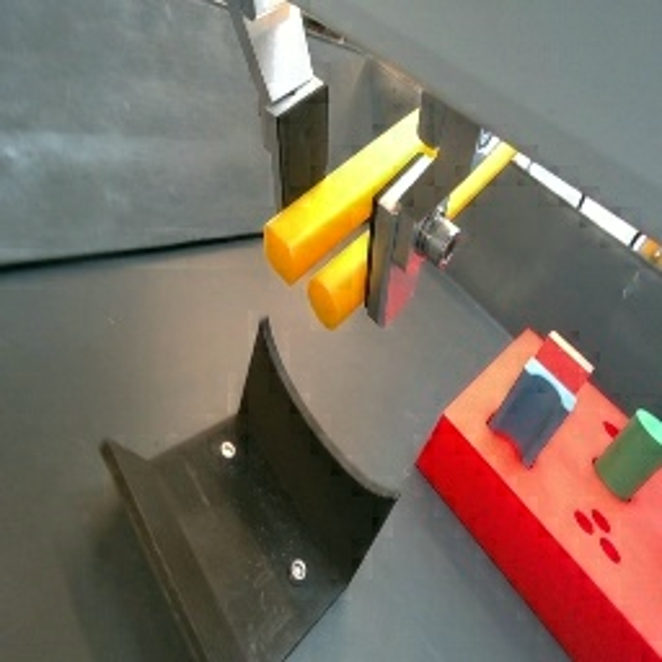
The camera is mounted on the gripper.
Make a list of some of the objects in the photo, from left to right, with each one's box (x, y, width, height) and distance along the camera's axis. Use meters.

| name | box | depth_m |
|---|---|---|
| black curved bracket | [101, 321, 297, 341] | 0.250 |
| red block with holes | [416, 331, 246, 331] | 0.274 |
| green cylinder | [595, 409, 67, 93] | 0.321 |

